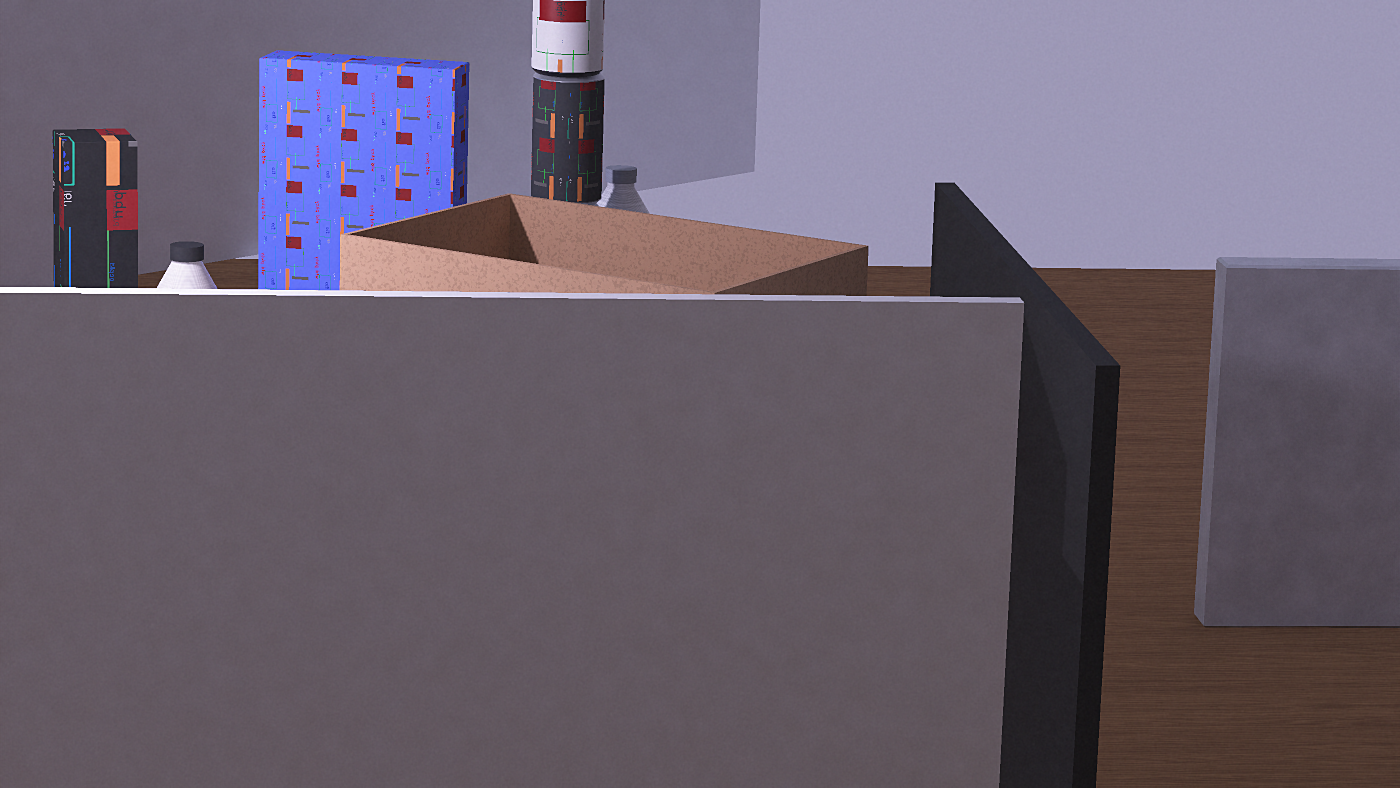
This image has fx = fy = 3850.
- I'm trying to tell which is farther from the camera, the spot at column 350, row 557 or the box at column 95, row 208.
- the box at column 95, row 208
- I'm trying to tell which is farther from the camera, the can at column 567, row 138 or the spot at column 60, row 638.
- the can at column 567, row 138
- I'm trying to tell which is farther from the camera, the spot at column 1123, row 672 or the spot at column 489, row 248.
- the spot at column 1123, row 672
